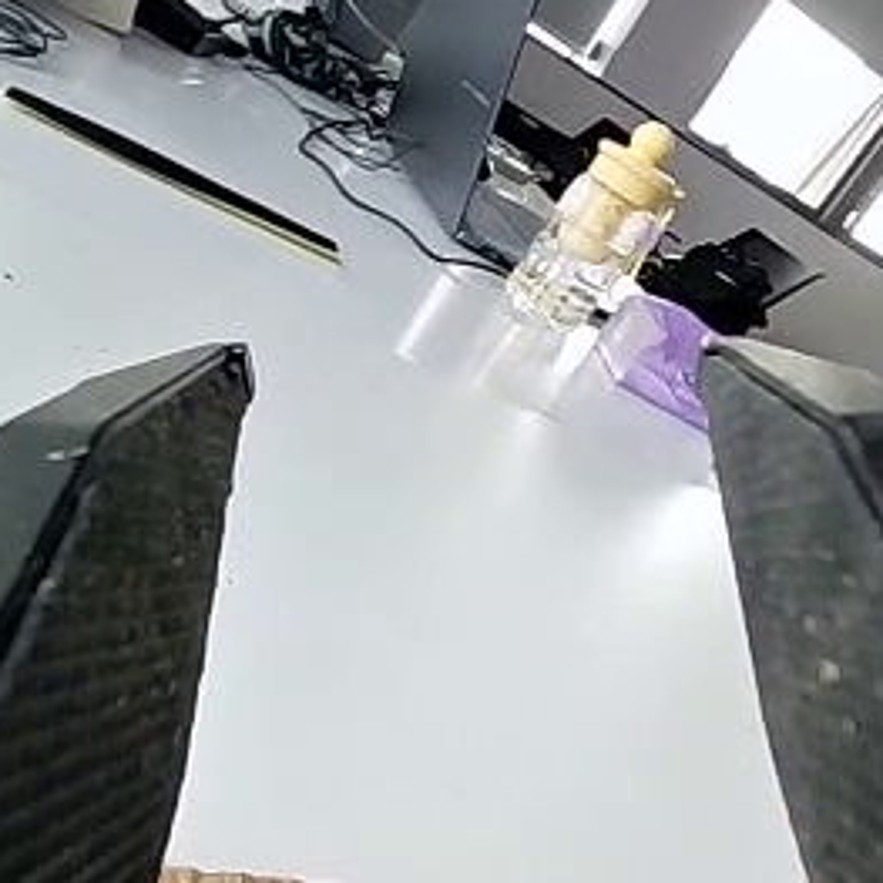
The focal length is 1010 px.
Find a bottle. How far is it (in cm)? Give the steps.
Pixel: (619, 206)
Edges: (561, 199), (645, 255)
Apparent size = sqrt((645 - 561)^2 + (255 - 199)^2) = 101 px
Physical size ≈ 8.1 cm
Depth = focal length * physical size / apparent size = 1010 * 8.1 / 101 = 81.0 cm
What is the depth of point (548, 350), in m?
0.781
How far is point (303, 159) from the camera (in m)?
0.854
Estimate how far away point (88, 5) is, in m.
0.836
